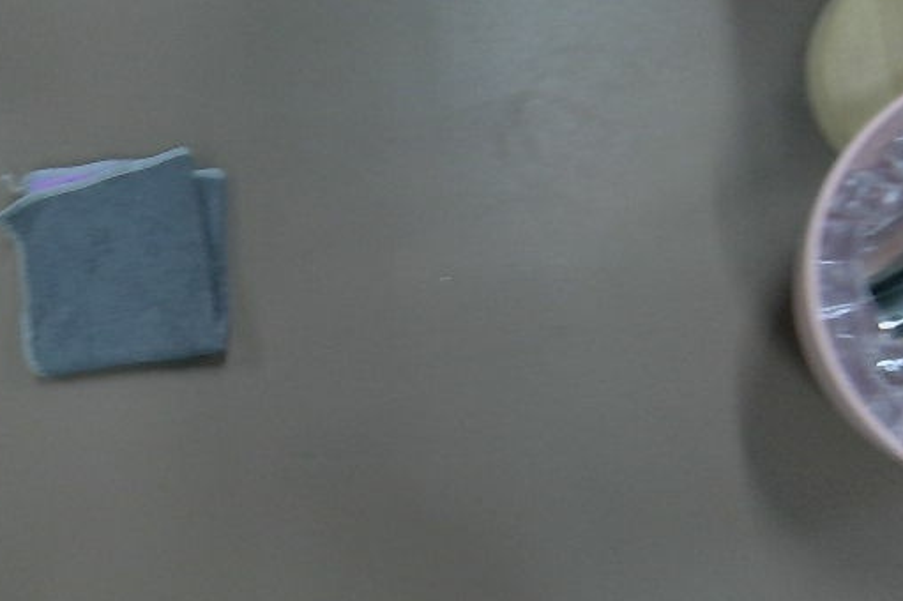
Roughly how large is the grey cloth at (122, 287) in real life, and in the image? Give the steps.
Actual size ≈ 13.1 cm
Endpoints: (103, 163), (135, 363)
Apparent size = sqrt((135 - 103)^2 + (363 - 163)^2) = 203 px
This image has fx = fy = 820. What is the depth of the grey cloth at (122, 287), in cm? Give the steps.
Distance from the camera = focal length * actual size / apparent size = 820 * 13.1 / 203 = 52.9 cm
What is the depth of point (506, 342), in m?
0.471
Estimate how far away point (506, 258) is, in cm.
47.4
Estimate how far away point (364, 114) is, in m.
0.495
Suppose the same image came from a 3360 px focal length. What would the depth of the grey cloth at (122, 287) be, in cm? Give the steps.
Distance from the camera = focal length * actual size / apparent size = 3360 * 13.1 / 203 = 216.8 cm
